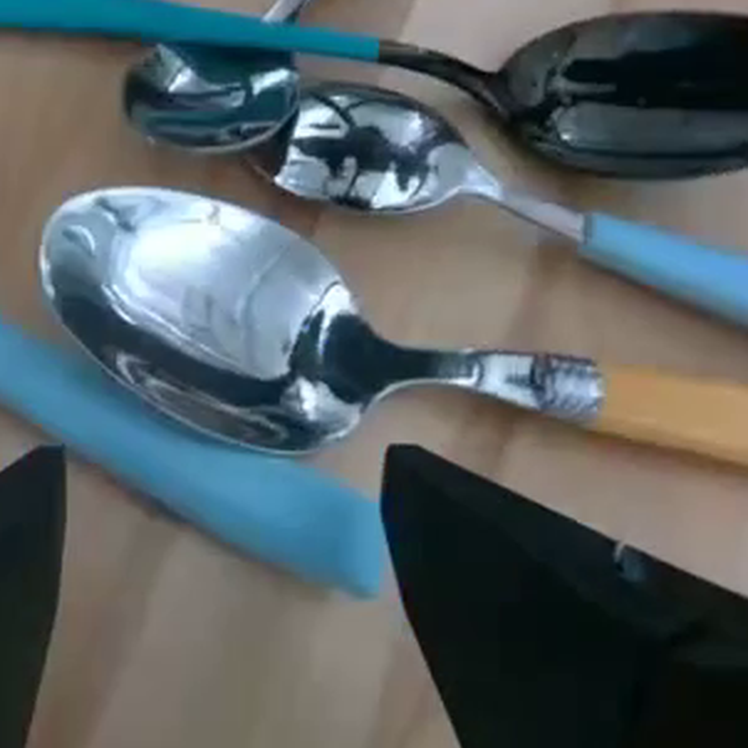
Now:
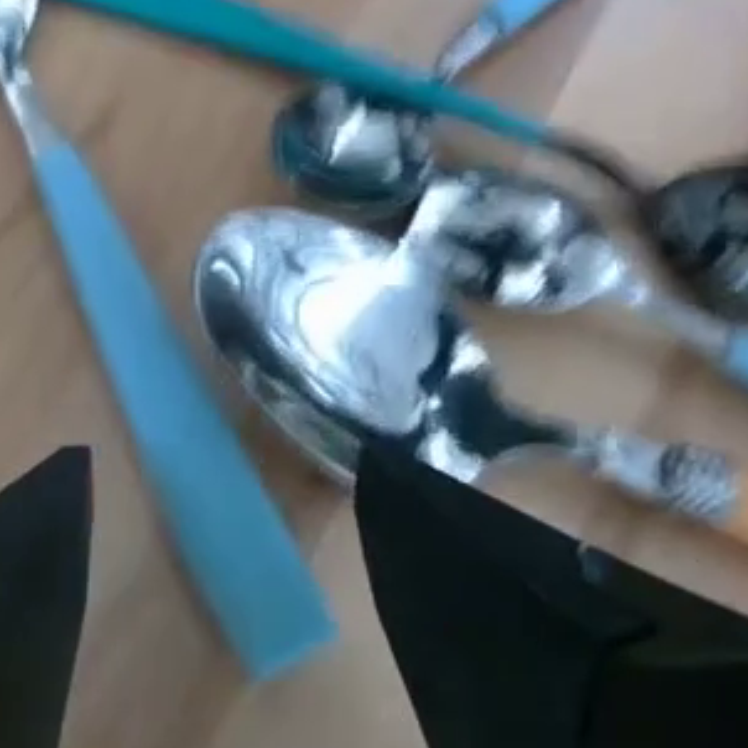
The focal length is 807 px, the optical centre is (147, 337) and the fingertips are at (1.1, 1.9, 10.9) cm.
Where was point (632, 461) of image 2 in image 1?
[504, 380]
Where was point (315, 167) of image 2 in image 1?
[172, 122]
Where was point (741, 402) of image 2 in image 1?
[606, 283]
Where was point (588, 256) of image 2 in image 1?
[447, 159]
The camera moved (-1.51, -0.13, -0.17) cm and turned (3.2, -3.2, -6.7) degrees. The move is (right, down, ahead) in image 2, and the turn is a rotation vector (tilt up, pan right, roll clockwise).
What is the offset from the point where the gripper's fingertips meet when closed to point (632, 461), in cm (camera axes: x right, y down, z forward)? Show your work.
Match in image 1: (504, 380)
Lens distortion: small
Without the rotation = (504, 380) rotated by (-3.2, 3.2, 6.7) degrees = (551, 473)
Shift in x = 551 - 632 = -81 px
Pixels from centre = 551 - 147 = 404 px
Depth = (focal length * move right - pixels from centre * move ahead) / shift = (807 * (-1.51) - 404 * (-0.17)) / (-81) = (-1218.57 - (-68.68)) / (-81) = -1149.89 / (-81) = 14.2 cm
Right of the camera = (x - centre x) * depth / focal length = (632 - 147) * 14.2 / 807 = 8.5 cm
Down from the camera = (y - centre y) * depth / focal length = (461 - 337) * 14.2 / 807 = 2.2 cm
Offset = (right, down, depth) - fingertips = (8.5, 2.2, 14.2) - (1.1, 1.9, 10.9) = (7.4, 0.3, 3.3) cm
Between the fingers? no
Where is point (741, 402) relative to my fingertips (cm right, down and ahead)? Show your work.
Match in image 1: (606, 283)
Lens distortion: small
Without the rotation = (606, 283) rotated by (-3.2, 3.2, 6.7) degrees = (668, 385)
Shift in x = 668 - 741 = -73 px
Pixels from centre = 668 - 147 = 521 px
Depth = (focal length * move right - pixels from centre * move ahead) / shift = (807 * (-1.51) - 521 * (-0.17)) / (-73) = (-1218.57 - (-88.57)) / (-73) = -1130 / (-73) = 15.5 cm
Right of the camera ≈ 11.6 cm
Down from the camera ≈ 1.3 cm
Offset = (right, down, depth) - fingertips = (11.6, 1.3, 15.5) - (1.1, 1.9, 10.9) = (10.5, -0.6, 4.6) cm
Between the fingers? no
